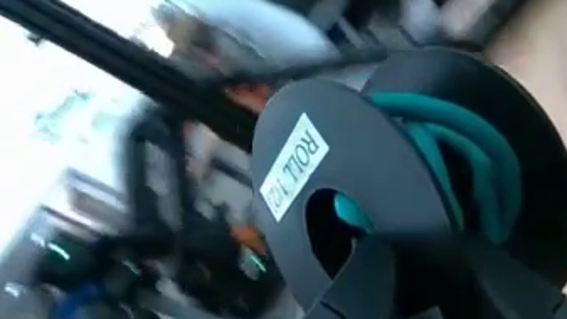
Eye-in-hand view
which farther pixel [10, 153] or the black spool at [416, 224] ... pixel [10, 153]
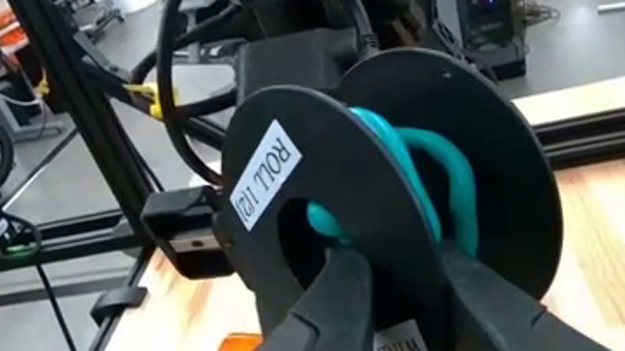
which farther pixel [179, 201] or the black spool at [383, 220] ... pixel [179, 201]
